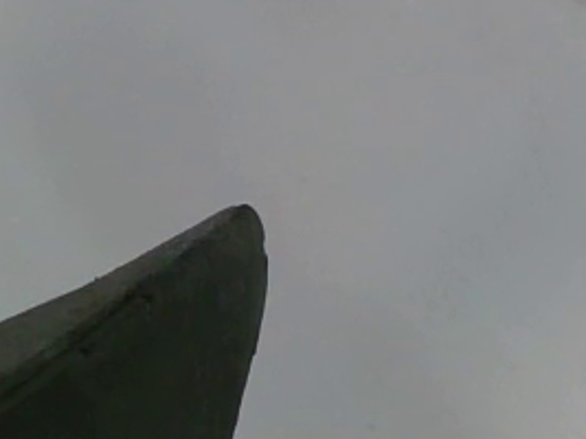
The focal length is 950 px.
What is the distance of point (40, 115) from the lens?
0.389 m

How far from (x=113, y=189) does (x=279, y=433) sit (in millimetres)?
107

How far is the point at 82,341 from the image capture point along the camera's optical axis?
103 mm

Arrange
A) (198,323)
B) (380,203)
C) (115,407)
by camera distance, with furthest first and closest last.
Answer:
(380,203) > (198,323) > (115,407)

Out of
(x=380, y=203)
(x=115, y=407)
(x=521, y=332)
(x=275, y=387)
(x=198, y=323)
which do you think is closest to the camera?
(x=115, y=407)

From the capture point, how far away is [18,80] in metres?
0.394

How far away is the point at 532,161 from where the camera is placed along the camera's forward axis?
0.280 metres

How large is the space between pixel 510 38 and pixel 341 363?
0.393 ft

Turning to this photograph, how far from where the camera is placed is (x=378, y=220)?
312mm

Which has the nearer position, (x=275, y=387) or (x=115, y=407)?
(x=115, y=407)

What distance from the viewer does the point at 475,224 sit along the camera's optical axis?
293mm

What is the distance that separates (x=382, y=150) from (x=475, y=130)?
3.3 centimetres

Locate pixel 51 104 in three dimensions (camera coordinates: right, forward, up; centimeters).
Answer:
(-8.6, 38.6, 4.4)

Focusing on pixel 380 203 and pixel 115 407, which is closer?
pixel 115 407

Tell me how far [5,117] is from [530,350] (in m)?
0.224

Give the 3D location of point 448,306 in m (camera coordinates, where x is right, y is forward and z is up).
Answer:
(0.049, 0.300, -0.027)

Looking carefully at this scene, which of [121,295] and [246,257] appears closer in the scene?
[121,295]

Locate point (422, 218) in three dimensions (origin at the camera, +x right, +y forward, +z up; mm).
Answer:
(41, 303, 0)

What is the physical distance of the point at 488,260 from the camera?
29.1cm

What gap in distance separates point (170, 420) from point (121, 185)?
10.00 inches

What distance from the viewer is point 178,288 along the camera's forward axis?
12.4cm

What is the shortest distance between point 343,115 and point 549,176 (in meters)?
0.074

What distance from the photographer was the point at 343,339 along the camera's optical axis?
321mm
